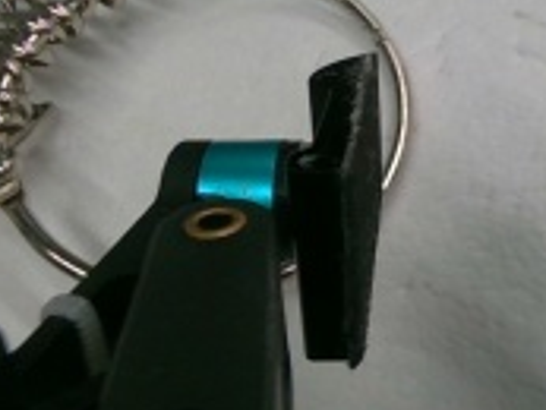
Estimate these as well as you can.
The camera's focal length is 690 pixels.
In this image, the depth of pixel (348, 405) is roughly 120 mm.
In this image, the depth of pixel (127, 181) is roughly 157 mm.
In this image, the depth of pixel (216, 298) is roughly 67 mm.
